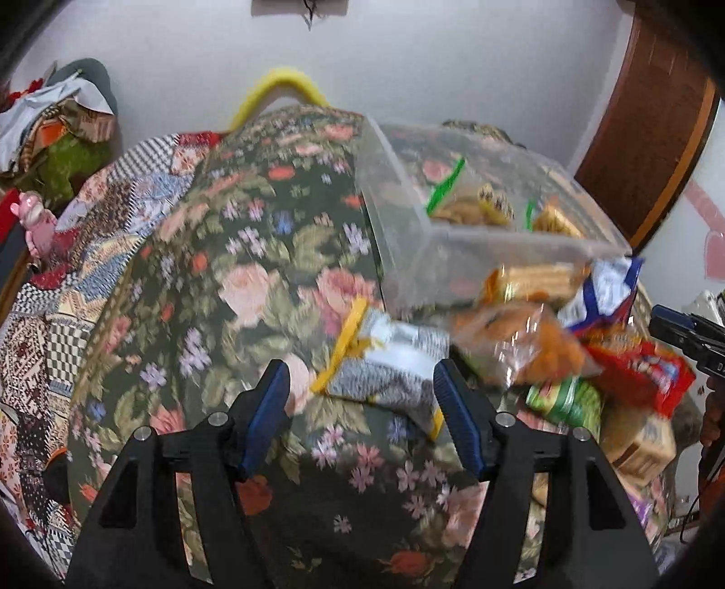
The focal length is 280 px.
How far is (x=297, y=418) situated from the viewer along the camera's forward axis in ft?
0.455

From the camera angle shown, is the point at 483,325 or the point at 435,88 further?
the point at 435,88

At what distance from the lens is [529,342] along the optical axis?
0.397 ft

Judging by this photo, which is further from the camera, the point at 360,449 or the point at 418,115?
the point at 418,115

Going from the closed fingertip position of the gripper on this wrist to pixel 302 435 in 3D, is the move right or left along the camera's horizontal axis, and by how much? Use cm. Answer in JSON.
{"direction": "left", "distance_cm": 3.2}

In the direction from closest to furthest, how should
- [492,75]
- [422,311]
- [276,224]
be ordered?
1. [422,311]
2. [276,224]
3. [492,75]

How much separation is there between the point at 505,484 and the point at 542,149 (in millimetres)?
2237

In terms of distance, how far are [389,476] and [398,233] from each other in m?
0.137

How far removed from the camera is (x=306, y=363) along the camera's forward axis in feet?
0.527

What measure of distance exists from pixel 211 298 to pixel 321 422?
107mm

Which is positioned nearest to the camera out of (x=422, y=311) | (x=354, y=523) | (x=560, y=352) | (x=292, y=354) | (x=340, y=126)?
(x=354, y=523)

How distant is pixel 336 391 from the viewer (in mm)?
146

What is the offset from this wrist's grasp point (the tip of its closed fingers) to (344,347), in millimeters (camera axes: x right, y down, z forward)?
(-11, -2, 32)

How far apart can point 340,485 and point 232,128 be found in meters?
1.478

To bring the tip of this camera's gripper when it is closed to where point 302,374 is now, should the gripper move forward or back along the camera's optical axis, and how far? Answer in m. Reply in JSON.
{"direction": "forward", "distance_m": 0.026}

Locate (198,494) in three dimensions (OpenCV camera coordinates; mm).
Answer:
(-38, 47, 43)

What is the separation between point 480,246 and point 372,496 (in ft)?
0.476

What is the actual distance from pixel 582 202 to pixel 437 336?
262 millimetres

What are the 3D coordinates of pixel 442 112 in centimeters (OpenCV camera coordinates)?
(43.7, -99.5, 126.0)

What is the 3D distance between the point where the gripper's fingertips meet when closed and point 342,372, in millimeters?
22

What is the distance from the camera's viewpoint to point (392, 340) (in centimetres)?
14.8

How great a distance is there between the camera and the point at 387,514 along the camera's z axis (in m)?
0.108

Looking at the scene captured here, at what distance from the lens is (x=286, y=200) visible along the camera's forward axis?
239mm

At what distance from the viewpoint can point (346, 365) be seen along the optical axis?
148 mm

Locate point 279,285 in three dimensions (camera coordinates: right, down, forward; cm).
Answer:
(-5.7, -0.5, 18.7)

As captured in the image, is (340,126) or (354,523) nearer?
(354,523)

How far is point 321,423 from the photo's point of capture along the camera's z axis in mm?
139
